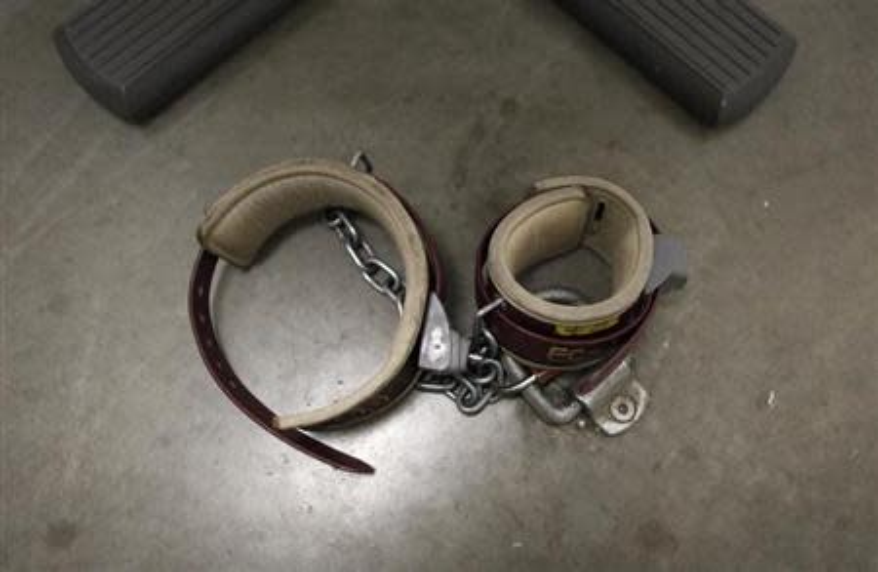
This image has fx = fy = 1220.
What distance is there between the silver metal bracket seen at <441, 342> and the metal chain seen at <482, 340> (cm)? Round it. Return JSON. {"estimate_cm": 4}
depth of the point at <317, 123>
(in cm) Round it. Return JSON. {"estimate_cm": 65}
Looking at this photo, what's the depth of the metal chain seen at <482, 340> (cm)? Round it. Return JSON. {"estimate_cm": 58}
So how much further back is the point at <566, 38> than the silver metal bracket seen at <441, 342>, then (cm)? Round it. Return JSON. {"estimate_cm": 11}
